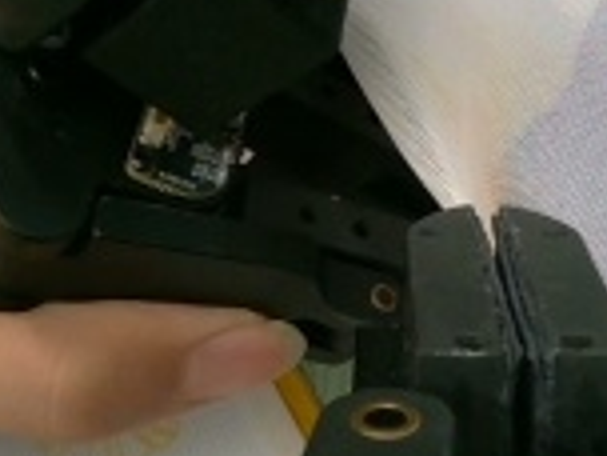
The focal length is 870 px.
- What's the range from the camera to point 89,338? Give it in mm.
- Looks like 134mm.
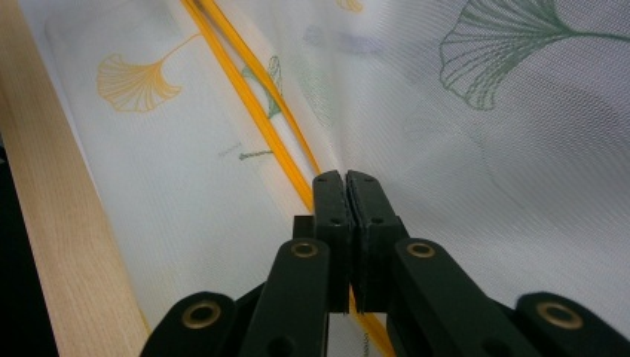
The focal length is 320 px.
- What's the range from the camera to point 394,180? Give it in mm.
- Looks like 123mm.
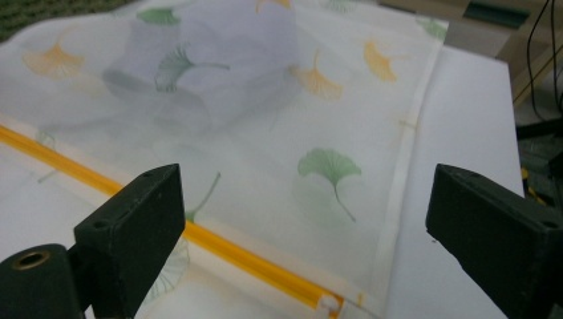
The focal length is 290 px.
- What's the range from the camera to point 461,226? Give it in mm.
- Looks like 82mm.
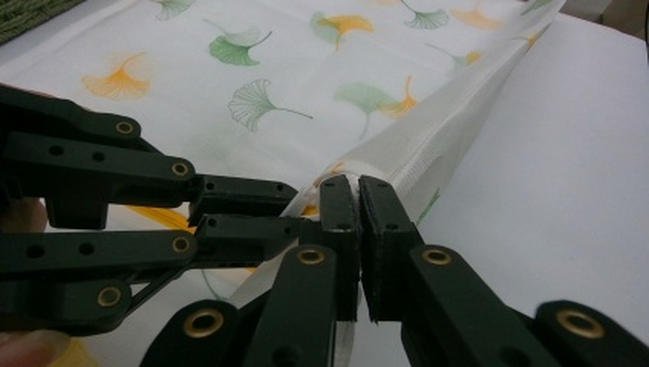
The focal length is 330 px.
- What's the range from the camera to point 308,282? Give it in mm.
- Looks like 62mm.
